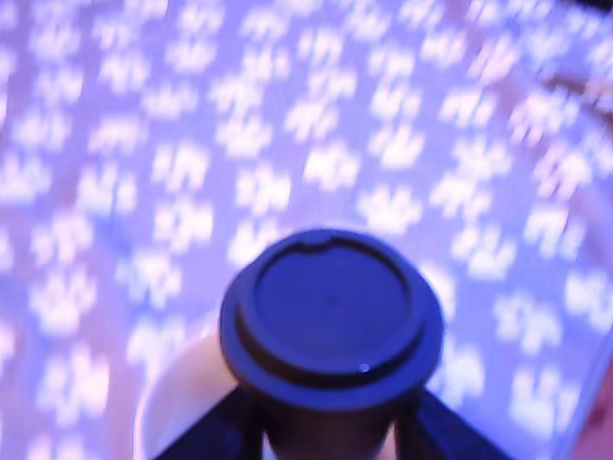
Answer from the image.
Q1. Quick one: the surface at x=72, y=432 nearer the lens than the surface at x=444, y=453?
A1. no

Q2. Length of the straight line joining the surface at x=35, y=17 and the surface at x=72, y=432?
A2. 12 inches

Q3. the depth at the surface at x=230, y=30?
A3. 18 inches

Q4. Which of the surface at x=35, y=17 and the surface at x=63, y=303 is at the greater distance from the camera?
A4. the surface at x=35, y=17

